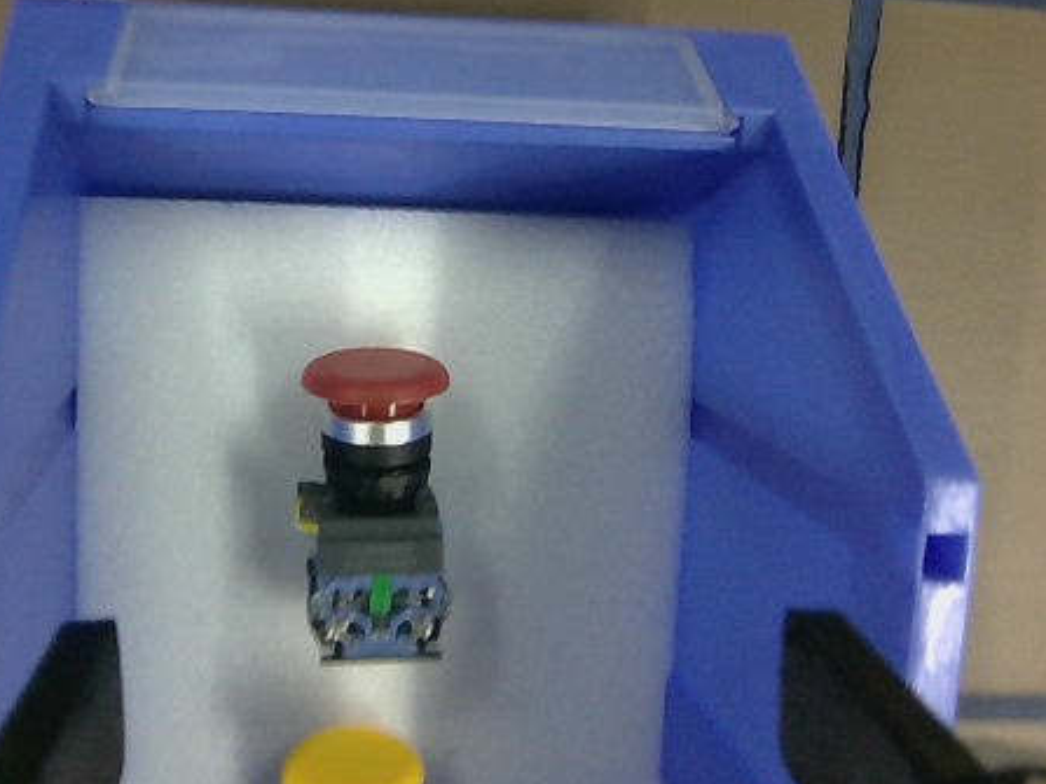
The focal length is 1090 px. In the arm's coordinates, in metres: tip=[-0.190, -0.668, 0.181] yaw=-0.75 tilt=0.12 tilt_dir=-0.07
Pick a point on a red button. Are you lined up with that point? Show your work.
Red button: at (373, 492)
Spot straight below the gripper: (370, 464)
Error right in the image ≈ 0.000 m
Error up in the image ≈ -0.008 m
Image right, in the arm's axes = (cos(yaw), sin(yaw)) = (cos(-0.75), sin(-0.75)) = (0.732, -0.682)
Image up, in the arm's axes = (-sin(yaw), cos(yaw)) = (0.682, 0.732)
Move = error right × image right + error up × image up = 0.000 × (0.732, -0.682) + (-0.008) × (0.682, 0.732) = (-0.005, -0.006) m
Target = tip + move = (-0.190, -0.668) + (-0.005, -0.006) = (-0.195, -0.674) m
Length of the move = √((-0.005)² + (-0.006)²) = 0.008 m
Lined up (within 0.02 m)? 0.008 < 0.02, so yes
